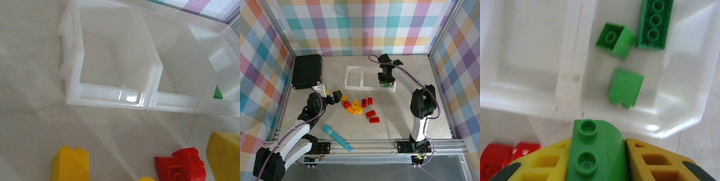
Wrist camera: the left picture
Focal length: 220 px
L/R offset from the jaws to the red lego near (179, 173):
11.0 centimetres to the right
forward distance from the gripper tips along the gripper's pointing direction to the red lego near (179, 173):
12.4 centimetres
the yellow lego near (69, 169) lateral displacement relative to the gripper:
2.8 centimetres to the left
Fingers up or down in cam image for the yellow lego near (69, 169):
down
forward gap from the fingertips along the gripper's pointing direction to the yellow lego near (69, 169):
7.9 centimetres
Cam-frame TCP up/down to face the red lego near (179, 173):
down
